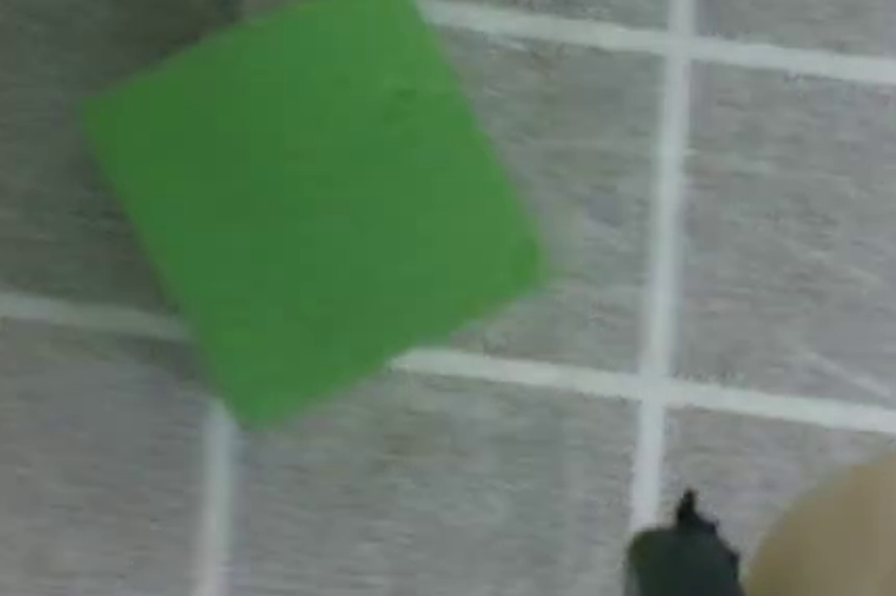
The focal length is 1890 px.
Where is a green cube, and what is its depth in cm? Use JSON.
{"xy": [292, 153], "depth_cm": 17.9}
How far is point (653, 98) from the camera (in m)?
0.217
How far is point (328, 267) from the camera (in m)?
0.179
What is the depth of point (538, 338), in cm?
21.5
